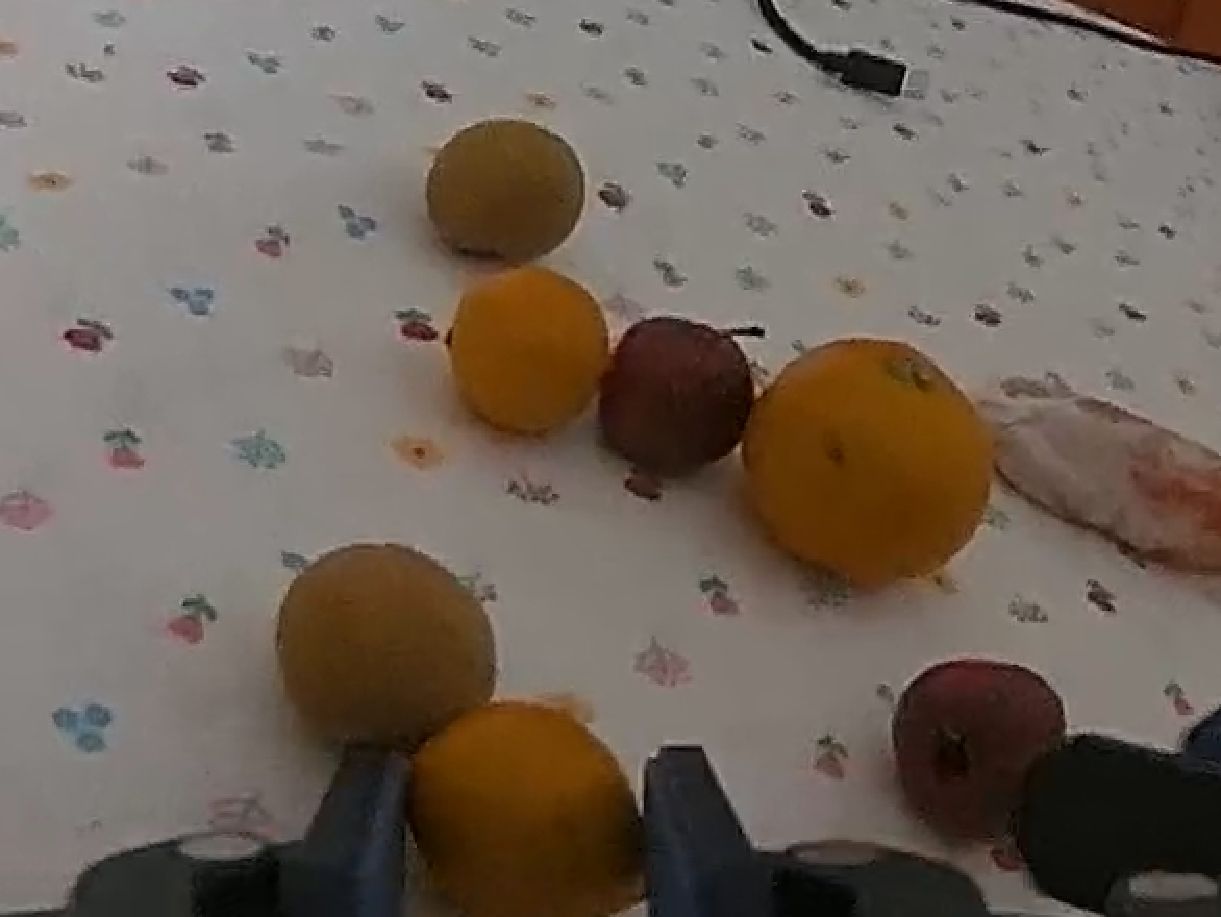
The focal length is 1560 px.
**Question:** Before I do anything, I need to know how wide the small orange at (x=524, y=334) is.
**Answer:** 2.5 centimetres

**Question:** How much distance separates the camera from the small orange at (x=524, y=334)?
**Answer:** 23.8 centimetres

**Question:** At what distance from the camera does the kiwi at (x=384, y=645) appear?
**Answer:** 17.6 centimetres

